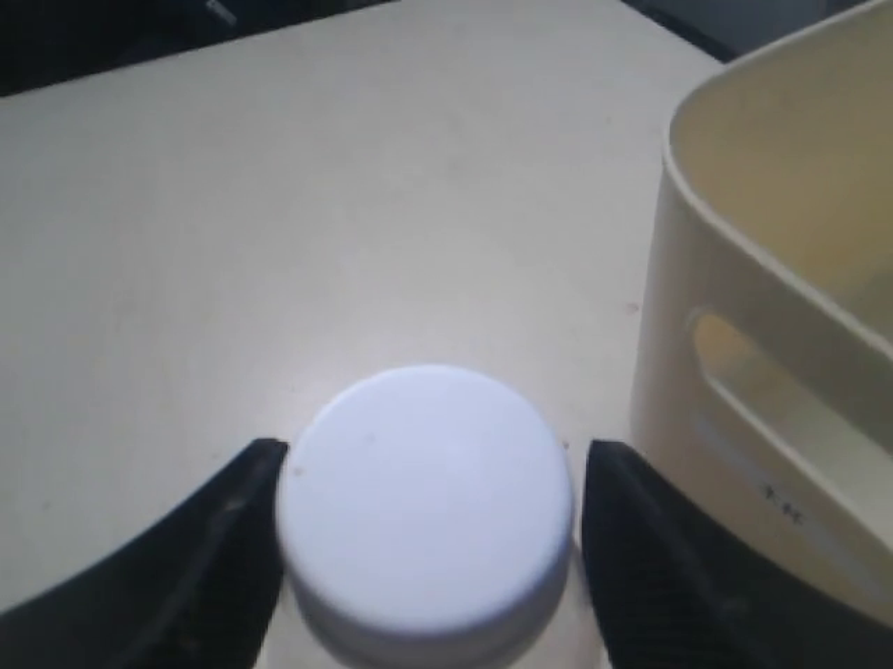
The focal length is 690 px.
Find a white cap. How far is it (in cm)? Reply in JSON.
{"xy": [426, 495], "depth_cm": 9.2}
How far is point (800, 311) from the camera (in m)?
0.156
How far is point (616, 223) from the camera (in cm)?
39.1
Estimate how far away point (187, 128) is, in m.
0.498
